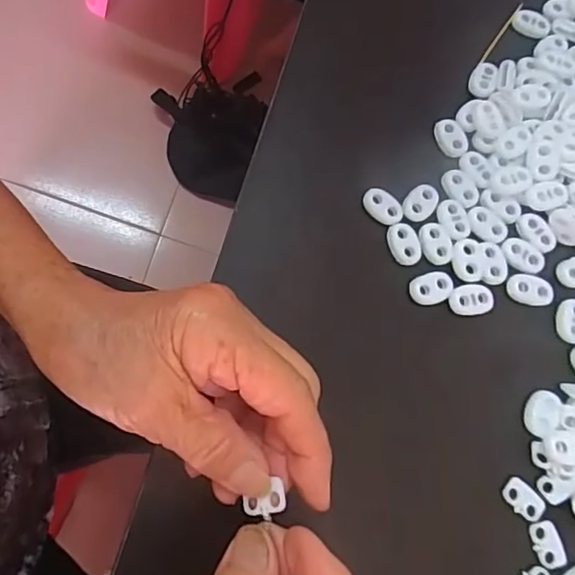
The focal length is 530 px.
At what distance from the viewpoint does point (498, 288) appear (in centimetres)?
31.3

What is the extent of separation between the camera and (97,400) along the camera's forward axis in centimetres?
19.6

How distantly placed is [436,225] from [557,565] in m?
0.164

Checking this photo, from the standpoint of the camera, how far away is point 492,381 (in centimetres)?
31.0

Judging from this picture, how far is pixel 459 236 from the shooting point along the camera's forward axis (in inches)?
12.27

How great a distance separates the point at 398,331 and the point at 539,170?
117 mm

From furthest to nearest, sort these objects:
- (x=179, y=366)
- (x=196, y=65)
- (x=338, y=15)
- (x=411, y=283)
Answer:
(x=196, y=65) → (x=338, y=15) → (x=411, y=283) → (x=179, y=366)

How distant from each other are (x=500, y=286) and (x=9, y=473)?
307 millimetres

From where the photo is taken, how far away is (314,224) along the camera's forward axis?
1.016ft

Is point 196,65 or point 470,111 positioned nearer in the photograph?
point 470,111

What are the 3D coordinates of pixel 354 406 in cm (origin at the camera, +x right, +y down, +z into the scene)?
(3.1, 6.0, 32.2)

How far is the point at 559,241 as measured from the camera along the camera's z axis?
1.064ft

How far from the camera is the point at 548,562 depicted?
303 millimetres

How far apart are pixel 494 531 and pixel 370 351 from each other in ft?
0.313

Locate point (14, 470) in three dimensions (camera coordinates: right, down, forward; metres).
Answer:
(-0.175, 0.113, 0.331)

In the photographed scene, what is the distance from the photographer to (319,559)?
0.672 ft

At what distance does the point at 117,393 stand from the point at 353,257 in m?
0.160

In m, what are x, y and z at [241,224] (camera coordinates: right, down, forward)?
(-0.030, -0.040, 0.310)

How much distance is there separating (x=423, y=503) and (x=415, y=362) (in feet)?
0.225

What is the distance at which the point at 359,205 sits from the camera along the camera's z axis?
0.305m

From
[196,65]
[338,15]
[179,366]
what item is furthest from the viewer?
[196,65]

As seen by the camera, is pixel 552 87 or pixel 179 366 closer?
pixel 179 366
